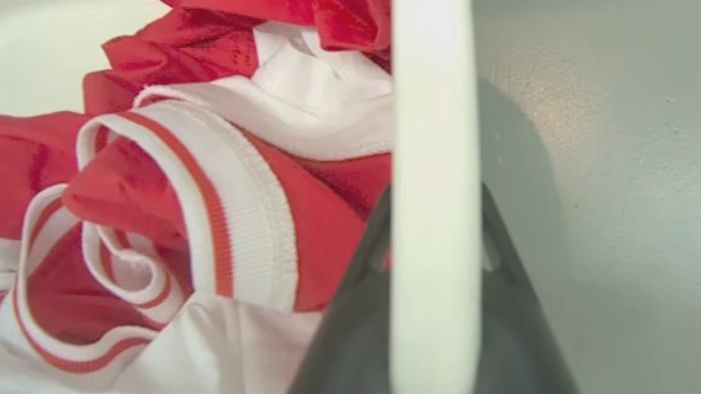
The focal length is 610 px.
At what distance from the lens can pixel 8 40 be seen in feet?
0.854

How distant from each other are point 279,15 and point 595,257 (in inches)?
5.74

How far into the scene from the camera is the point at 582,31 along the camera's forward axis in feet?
0.756

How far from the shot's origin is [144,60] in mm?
197

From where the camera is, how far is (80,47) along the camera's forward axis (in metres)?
0.249

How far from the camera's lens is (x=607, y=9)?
0.747 feet

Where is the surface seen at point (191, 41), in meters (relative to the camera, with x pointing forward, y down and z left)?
(0.194, -0.048, 0.047)

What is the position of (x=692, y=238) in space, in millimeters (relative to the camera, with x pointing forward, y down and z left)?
(212, 16, -129)

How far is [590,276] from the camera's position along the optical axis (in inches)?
8.80

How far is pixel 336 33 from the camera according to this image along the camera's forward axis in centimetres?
15.9

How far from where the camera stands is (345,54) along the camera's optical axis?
0.165 meters

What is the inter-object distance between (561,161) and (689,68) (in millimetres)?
62

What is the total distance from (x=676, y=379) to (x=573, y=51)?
0.133m

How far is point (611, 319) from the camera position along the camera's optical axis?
0.220m

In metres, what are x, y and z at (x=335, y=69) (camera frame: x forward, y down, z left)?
(0.165, -0.034, 0.004)
